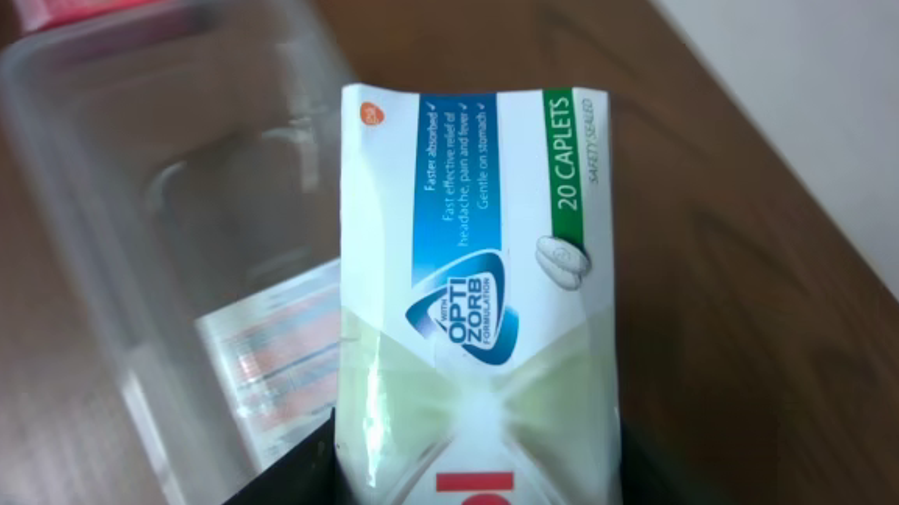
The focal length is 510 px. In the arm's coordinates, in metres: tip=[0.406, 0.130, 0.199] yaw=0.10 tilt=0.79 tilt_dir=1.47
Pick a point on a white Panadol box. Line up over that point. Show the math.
White Panadol box: at (480, 448)
Going straight down, the gripper lands at: (480, 458)
Gap right in the picture ≈ -0.005 m
Gap up in the picture ≈ 0.002 m
Picture right, in the arm's axes = (cos(yaw), sin(yaw)) = (cos(0.10), sin(0.10)) = (0.995, 0.100)
Picture up, in the arm's axes = (-sin(yaw), cos(yaw)) = (-0.100, 0.995)
Move = gap right × picture right + gap up × picture up = -0.005 × (0.995, 0.100) + 0.002 × (-0.100, 0.995) = (-0.005, 0.001) m
New position = tip + move = (0.406, 0.130) + (-0.005, 0.001) = (0.401, 0.131) m
Distance to move = √((-0.005)² + 0.001²) = 0.005 m
Lined up before moving (within 0.02 m)? 0.005 < 0.02, so yes
